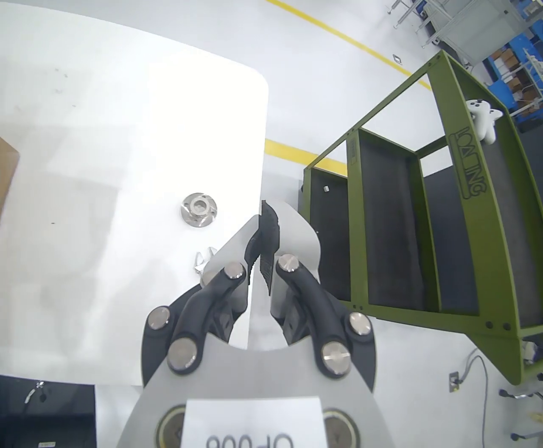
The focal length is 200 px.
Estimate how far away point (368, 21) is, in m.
2.133
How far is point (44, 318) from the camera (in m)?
0.233
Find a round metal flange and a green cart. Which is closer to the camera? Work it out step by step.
Round metal flange: at (198, 208), depth ≈ 31.9 cm
Green cart: at (424, 221), depth ≈ 80.4 cm
Depths: 31.9 < 80.4
Answer: round metal flange
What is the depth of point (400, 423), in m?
1.000
